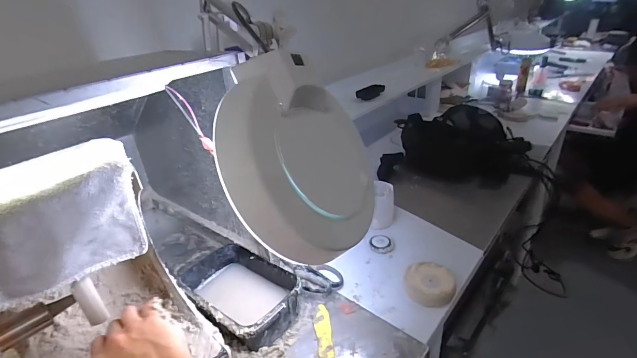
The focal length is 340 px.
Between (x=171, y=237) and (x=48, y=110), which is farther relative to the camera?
(x=171, y=237)

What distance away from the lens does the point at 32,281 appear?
1.009ft

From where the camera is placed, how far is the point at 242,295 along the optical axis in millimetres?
559

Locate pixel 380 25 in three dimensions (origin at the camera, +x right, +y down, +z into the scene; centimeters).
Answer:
(35.8, -88.3, 194.9)

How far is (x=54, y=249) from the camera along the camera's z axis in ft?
1.032

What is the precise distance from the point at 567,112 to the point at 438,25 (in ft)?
2.368

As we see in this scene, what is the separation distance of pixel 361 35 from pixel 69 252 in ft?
6.552

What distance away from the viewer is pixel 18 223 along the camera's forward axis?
0.288m

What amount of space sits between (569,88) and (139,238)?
7.006ft

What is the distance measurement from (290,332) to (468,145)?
0.806 m

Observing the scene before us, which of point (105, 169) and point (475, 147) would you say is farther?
point (475, 147)

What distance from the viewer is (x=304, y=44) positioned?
2202 mm

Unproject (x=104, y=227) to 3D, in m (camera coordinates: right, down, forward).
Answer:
(-0.217, 0.050, 0.345)

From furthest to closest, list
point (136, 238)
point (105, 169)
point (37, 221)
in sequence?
point (136, 238) > point (105, 169) > point (37, 221)

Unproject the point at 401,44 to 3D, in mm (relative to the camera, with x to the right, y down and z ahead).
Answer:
(459, -742, 1879)

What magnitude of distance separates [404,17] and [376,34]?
0.618ft

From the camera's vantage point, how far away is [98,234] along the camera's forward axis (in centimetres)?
34.2

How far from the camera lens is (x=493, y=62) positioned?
6.439 feet

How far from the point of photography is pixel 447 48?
63.94 inches

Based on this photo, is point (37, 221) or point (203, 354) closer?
point (37, 221)

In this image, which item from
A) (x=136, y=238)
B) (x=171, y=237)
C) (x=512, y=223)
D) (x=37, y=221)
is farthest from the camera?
(x=512, y=223)

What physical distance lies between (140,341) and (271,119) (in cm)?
26.0

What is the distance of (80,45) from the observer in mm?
644
